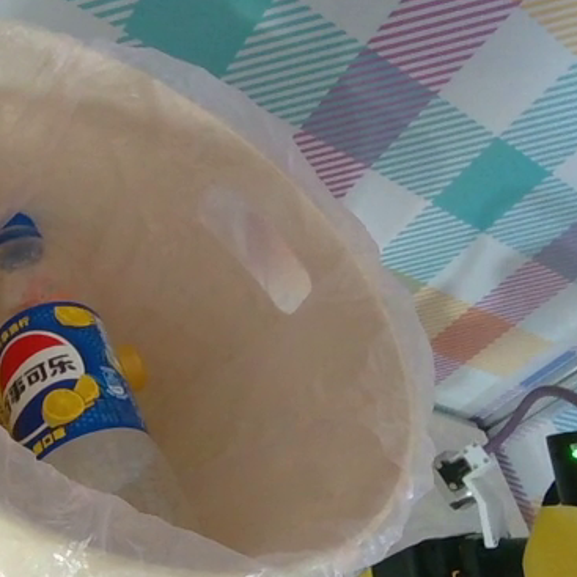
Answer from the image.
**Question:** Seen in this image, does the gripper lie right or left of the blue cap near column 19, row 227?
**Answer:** right

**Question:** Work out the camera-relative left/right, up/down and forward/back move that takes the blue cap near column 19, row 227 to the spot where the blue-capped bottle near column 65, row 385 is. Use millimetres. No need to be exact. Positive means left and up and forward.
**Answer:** (-49, -80, -94)

